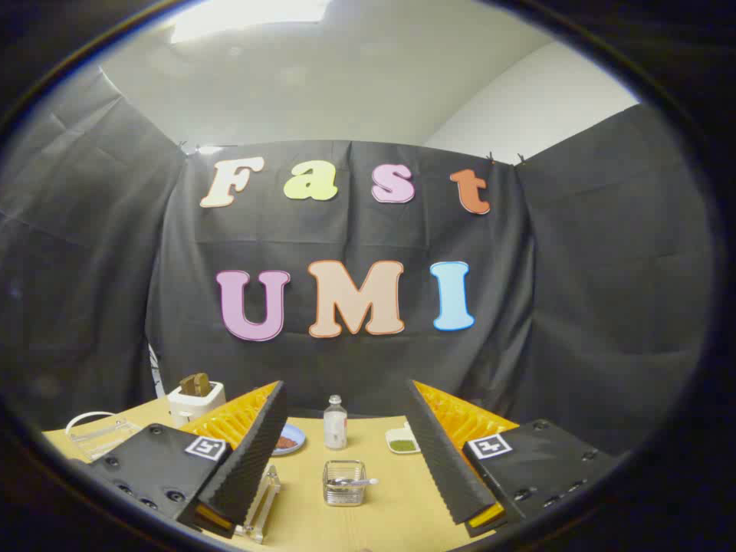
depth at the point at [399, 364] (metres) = 0.87
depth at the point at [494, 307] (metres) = 0.94
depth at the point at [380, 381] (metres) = 0.85
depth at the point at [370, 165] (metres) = 1.15
